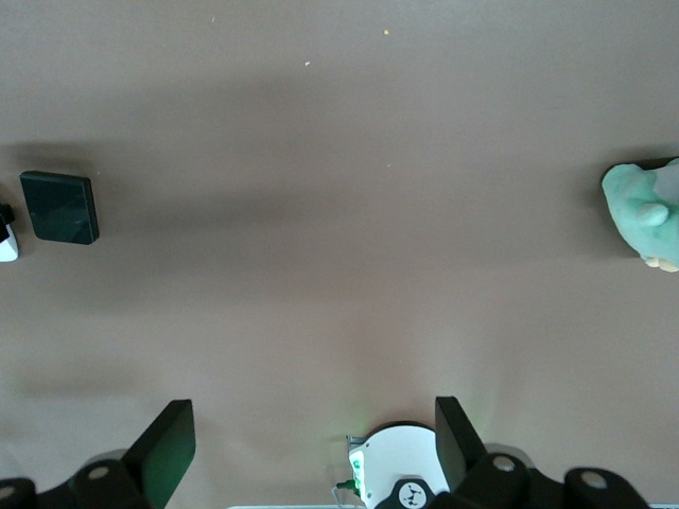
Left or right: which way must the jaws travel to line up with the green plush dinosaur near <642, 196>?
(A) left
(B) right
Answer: B
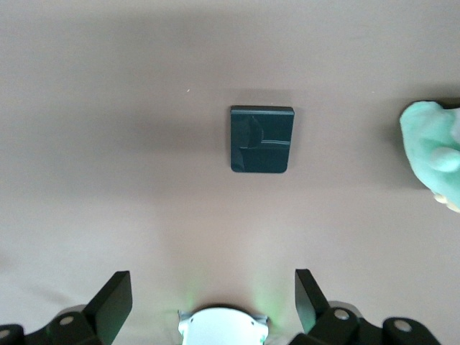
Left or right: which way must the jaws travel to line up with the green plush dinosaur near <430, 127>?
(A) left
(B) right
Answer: B
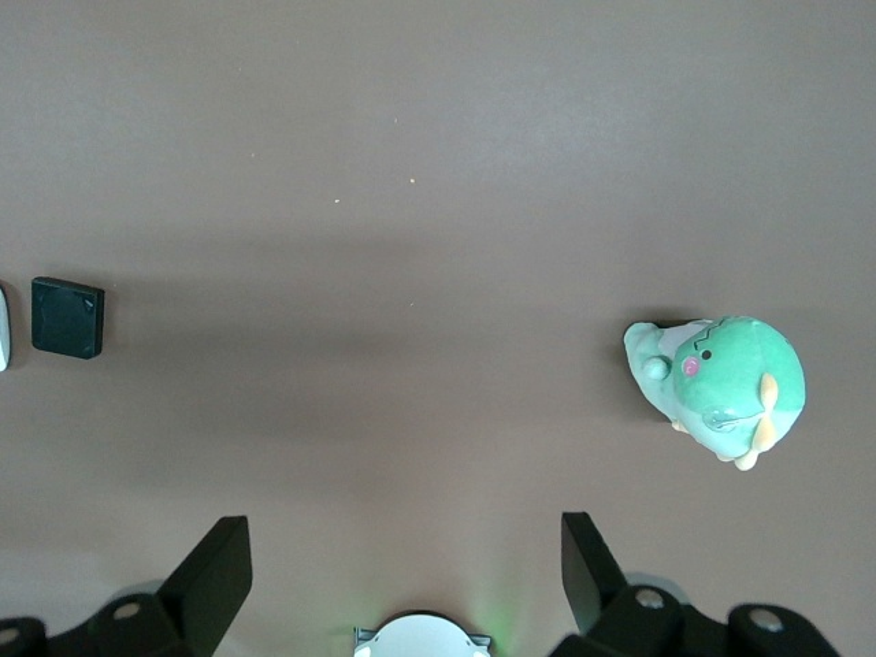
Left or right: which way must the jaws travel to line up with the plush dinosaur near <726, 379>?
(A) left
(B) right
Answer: B
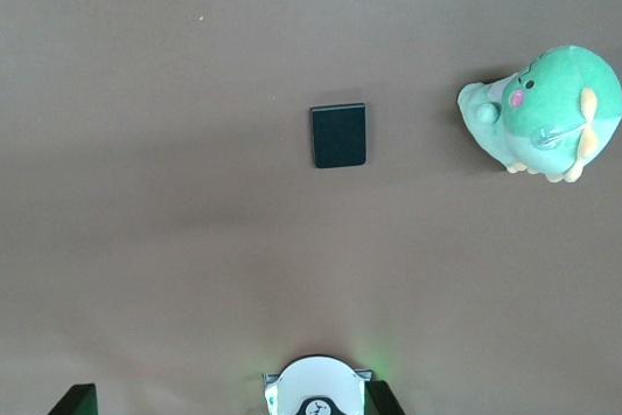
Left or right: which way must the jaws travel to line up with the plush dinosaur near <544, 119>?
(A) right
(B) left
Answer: A
